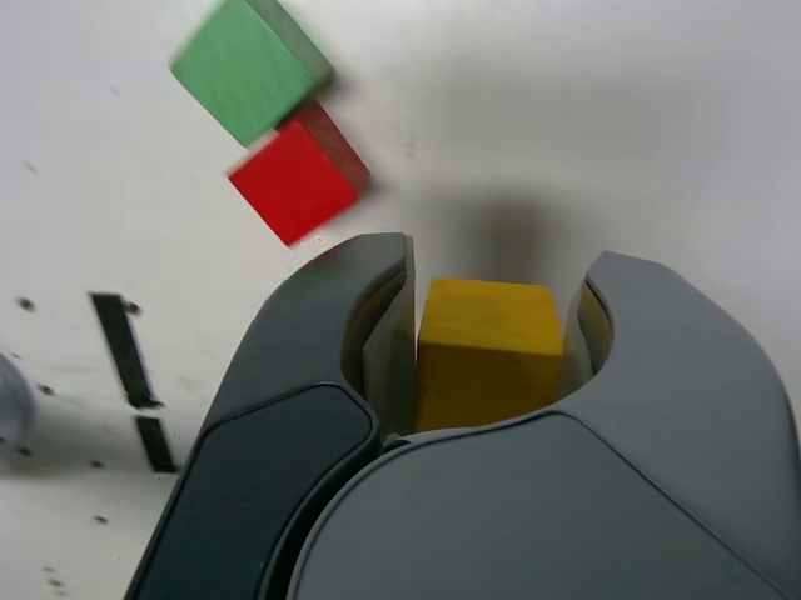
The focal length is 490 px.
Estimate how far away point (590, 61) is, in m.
0.204
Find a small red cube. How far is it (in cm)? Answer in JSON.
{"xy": [307, 175], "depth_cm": 19.8}
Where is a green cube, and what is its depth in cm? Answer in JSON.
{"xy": [248, 65], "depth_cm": 18.3}
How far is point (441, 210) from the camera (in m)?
0.241
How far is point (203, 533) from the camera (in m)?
0.059
